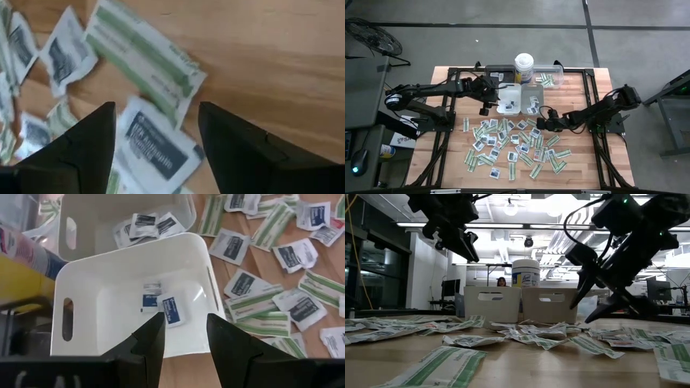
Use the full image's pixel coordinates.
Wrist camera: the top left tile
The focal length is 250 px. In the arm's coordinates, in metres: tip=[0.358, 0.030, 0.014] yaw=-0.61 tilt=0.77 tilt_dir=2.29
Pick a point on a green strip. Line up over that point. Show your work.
Green strip: at (144, 61)
Where the gripper would land: (183, 100)
Error right in the image ≈ -0.026 m
Error up in the image ≈ 0.016 m
Image right, in the arm's axes = (cos(yaw), sin(yaw)) = (cos(-0.61), sin(-0.61)) = (0.820, -0.573)
Image up, in the arm's axes = (-sin(yaw), cos(yaw)) = (0.573, 0.820)
Move = error right * image right + error up * image up = -0.026 * (0.820, -0.573) + 0.016 * (0.573, 0.820) = (-0.012, 0.028) m
New position = tip + move = (0.358, 0.030) + (-0.012, 0.028) = (0.346, 0.058) m
Distance to move = sqrt((-0.012)^2 + 0.028^2) = 0.030 m
Lined up to begin with (within 0.02 m)? 0.030 >= 0.02, so no
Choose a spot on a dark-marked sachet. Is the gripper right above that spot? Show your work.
Dark-marked sachet: at (155, 148)
Where the gripper would land: (183, 100)
Error right in the image ≈ -0.016 m
Error up in the image ≈ -0.032 m
Image right, in the arm's axes = (cos(yaw), sin(yaw)) = (cos(-0.61), sin(-0.61)) = (0.820, -0.573)
Image up, in the arm's axes = (-sin(yaw), cos(yaw)) = (0.573, 0.820)
Move = error right * image right + error up * image up = -0.016 * (0.820, -0.573) + (-0.032) * (0.573, 0.820) = (-0.031, -0.017) m
New position = tip + move = (0.358, 0.030) + (-0.031, -0.017) = (0.327, 0.013) m
Distance to move = sqrt((-0.031)^2 + (-0.017)^2) = 0.035 m
Lined up (within 0.02 m)? 0.035 >= 0.02, so no
